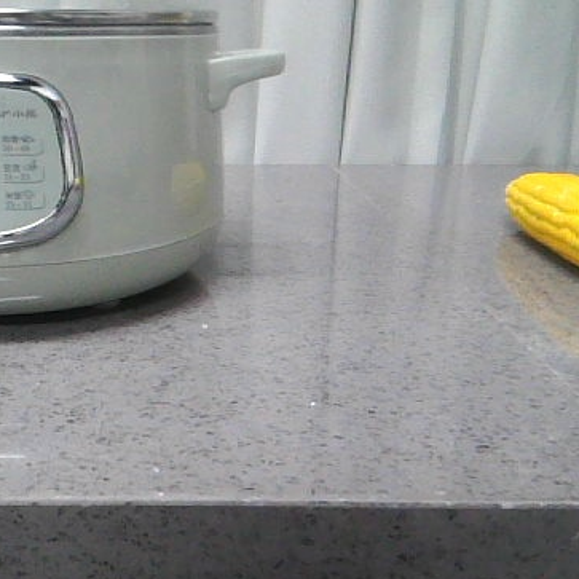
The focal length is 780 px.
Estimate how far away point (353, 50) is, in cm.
79.3
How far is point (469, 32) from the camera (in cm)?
82.2
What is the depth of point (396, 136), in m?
0.833
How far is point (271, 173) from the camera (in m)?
0.834
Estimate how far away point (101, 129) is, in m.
0.345
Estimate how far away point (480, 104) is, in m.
0.809
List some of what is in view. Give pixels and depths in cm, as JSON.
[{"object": "white curtain", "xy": [358, 83], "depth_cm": 80.1}]
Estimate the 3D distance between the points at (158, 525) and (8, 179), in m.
0.166
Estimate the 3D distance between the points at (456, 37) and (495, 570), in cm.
72.4
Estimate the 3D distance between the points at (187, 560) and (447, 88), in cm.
73.3
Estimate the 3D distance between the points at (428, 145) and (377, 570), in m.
0.687
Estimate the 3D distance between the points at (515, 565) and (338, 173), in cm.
64.4
